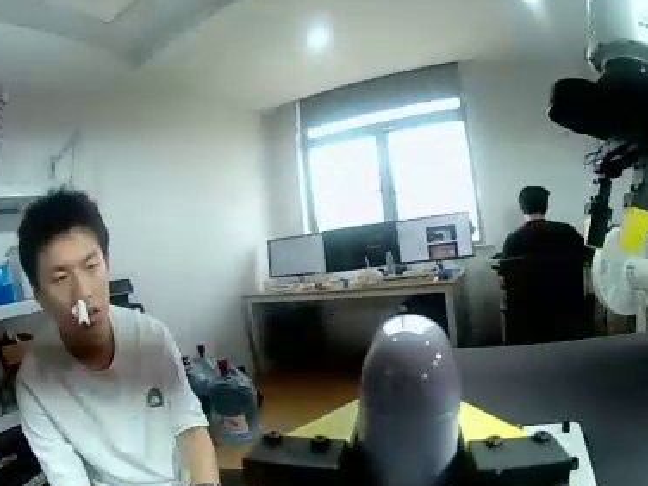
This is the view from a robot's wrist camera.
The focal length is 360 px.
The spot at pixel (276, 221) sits 3.57 meters from the camera.
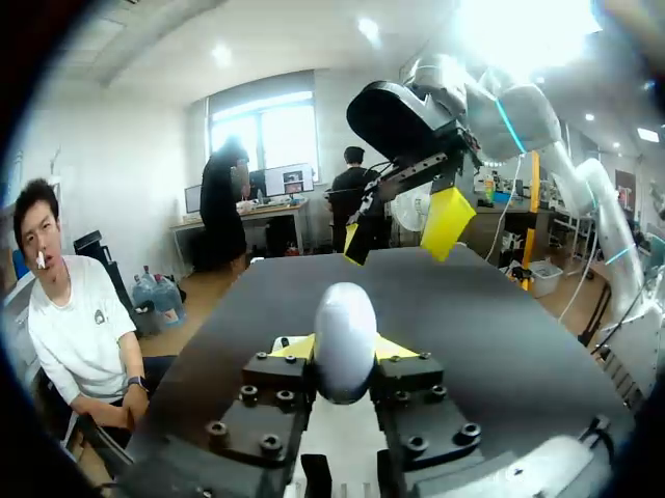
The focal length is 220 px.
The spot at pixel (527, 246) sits 0.74 meters from the camera.
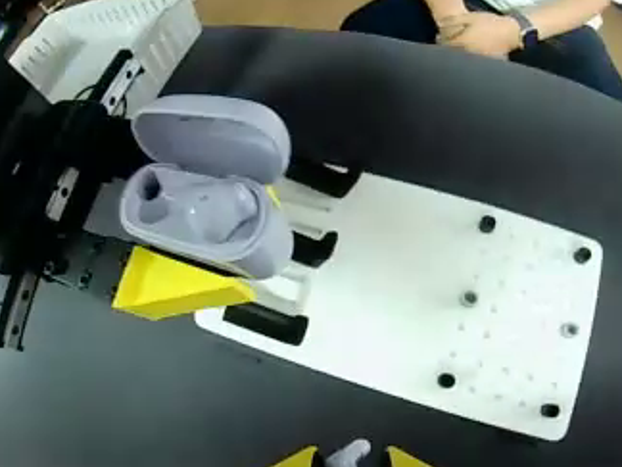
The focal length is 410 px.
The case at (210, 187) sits 0.11 meters from the camera.
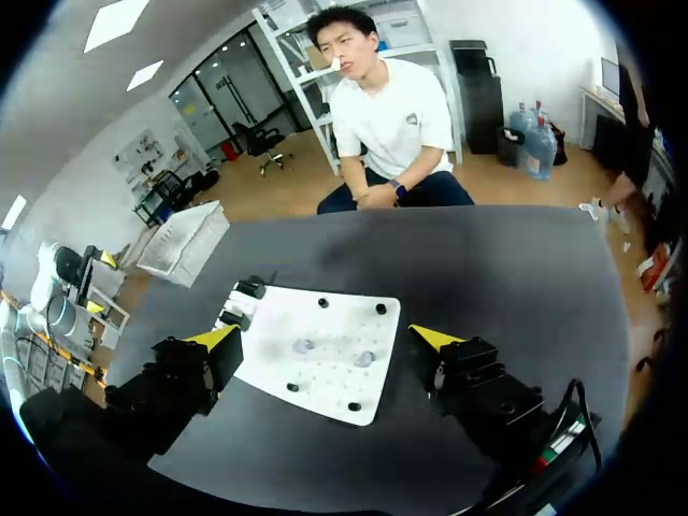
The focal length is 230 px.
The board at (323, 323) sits 0.29 meters from the camera.
